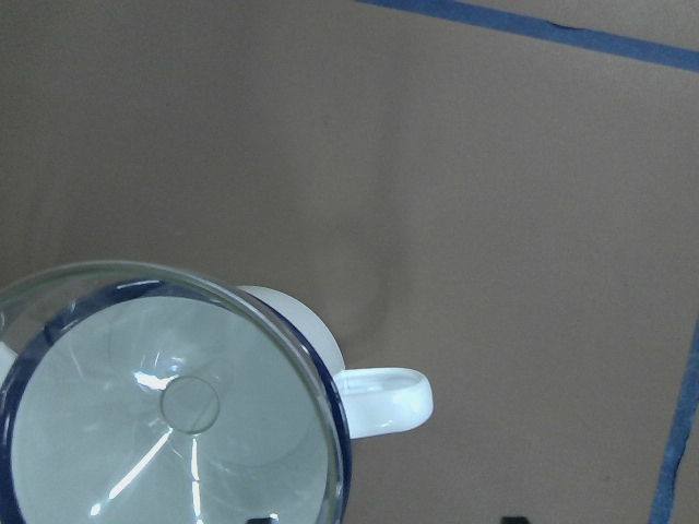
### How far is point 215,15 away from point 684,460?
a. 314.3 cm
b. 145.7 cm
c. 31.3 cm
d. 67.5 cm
c

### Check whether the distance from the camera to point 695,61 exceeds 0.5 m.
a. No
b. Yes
a

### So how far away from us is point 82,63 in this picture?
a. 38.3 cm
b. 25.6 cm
b

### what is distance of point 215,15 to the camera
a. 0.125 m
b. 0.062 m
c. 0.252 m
c

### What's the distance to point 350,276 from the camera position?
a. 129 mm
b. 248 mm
b

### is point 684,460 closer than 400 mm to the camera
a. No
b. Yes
b

